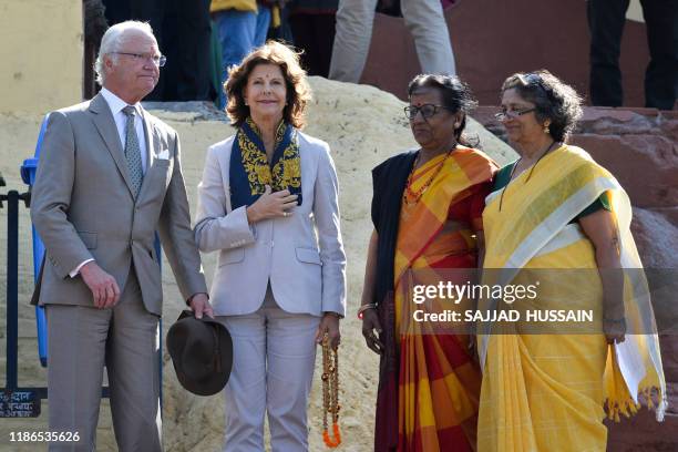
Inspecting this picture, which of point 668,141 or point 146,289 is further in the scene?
point 668,141

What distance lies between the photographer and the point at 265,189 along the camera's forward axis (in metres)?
11.2

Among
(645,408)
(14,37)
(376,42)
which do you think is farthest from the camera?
(376,42)

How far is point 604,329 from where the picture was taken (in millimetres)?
10492

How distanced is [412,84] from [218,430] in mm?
2092

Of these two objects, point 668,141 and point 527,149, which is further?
point 668,141

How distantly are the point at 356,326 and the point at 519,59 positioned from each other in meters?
6.79

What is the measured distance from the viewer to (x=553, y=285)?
1063 centimetres

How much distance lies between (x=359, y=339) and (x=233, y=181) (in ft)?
8.21

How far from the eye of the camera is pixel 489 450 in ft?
34.5

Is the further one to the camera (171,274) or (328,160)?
(171,274)

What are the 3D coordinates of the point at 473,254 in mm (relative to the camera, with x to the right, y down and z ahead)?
(511, 107, 11250)

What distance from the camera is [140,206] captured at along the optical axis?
1081cm

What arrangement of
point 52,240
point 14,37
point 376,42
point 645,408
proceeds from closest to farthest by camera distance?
1. point 52,240
2. point 645,408
3. point 14,37
4. point 376,42

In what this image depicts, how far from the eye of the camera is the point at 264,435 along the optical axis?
40.0ft

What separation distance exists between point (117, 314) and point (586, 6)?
32.7 feet

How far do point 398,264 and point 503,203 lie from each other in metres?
0.59

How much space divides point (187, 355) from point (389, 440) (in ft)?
2.70

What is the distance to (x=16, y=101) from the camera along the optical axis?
15.7 m

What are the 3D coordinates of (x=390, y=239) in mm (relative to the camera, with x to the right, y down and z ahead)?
(196, 53, 11266)

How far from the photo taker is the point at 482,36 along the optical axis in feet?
66.4

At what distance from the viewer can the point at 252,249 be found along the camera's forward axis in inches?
439

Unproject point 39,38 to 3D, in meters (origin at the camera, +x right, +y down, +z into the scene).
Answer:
(-1.59, -1.00, 15.72)
